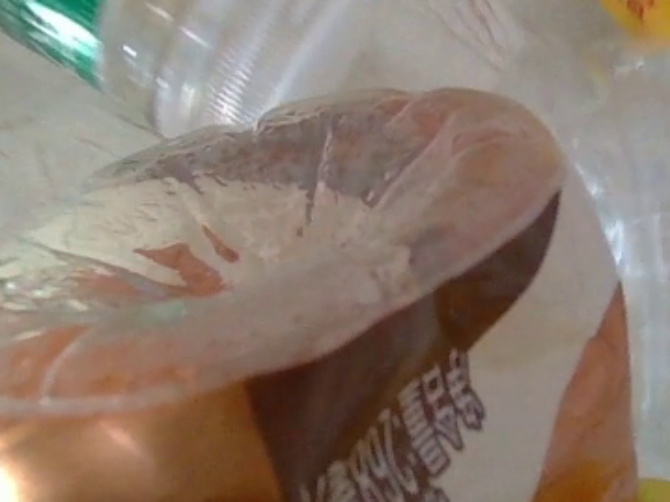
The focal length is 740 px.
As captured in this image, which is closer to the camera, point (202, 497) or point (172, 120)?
point (202, 497)

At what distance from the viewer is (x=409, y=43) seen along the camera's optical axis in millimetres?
144

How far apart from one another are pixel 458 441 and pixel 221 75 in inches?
2.57

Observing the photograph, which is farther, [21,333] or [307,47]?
[307,47]

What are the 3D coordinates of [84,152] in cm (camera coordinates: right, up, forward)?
(-5.1, 2.0, 15.2)

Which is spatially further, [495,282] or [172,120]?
[172,120]

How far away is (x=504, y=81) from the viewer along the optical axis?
5.63 inches

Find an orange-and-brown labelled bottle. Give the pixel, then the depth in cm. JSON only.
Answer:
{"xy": [301, 405], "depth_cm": 4.9}

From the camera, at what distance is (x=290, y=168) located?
7.7 centimetres

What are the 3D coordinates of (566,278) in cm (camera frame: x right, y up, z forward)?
(2.1, -0.3, 6.4)

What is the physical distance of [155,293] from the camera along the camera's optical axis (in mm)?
62

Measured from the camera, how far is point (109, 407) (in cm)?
4.8

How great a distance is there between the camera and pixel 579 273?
6.5cm

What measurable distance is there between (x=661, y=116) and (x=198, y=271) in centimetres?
11.1

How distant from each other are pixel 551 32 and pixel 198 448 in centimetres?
12.1

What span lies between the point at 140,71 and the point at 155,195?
3.5 centimetres

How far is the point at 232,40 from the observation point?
0.330 ft

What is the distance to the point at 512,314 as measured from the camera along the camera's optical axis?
6.0cm
